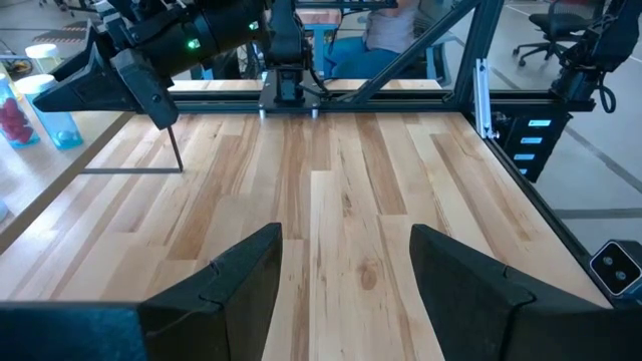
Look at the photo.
What's the camera's distance to the spot at [514, 184] in millimetres? Answer: 491 mm
Determine whether the spot at [591, 235] is positioned farther from the camera than the spot at [151, 211]. Answer: Yes
Of the spot at [619, 177] and the spot at [498, 312], which has the smaller depth? Answer: The spot at [498, 312]
Do you think the spot at [62, 219] or the spot at [527, 293] is closer to the camera? Answer: The spot at [527, 293]
I'm wondering how far the spot at [498, 312] is from the spot at [527, 293]. Give it in millimetres. Answer: 7 mm
